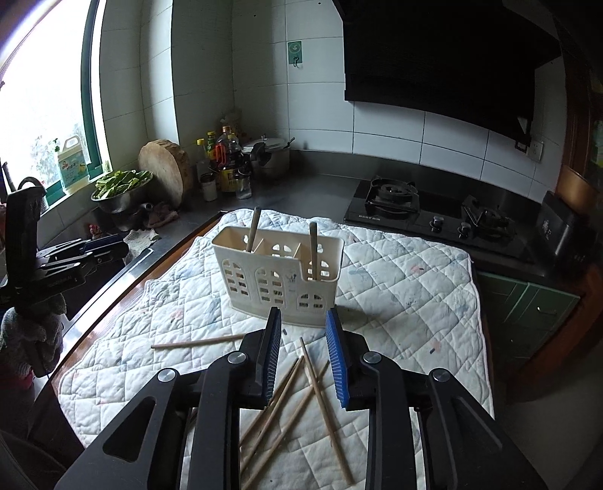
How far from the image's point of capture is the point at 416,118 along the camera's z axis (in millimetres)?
808

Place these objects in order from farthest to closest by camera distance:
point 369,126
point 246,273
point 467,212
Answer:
point 369,126 > point 467,212 > point 246,273

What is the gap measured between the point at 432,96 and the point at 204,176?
100.6cm

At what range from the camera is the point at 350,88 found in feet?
2.569

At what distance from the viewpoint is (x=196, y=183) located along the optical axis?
86.9cm

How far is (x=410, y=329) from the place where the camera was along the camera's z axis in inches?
14.17

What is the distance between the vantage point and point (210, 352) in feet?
1.105

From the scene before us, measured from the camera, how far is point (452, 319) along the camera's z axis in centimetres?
36.2

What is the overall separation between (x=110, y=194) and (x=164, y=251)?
12.76 inches

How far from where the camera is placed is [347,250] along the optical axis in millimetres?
551

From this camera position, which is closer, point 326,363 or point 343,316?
point 326,363

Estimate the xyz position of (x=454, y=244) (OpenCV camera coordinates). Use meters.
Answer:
(0.493, -0.038, 0.626)

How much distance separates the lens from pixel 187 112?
79.0 centimetres

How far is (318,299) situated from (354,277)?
15.9 cm

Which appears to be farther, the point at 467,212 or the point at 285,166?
the point at 285,166

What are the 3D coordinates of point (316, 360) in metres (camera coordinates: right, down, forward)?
(0.025, 0.158, 0.329)

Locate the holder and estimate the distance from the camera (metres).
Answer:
(279,278), 0.327 metres

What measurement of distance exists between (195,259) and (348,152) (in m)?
0.862
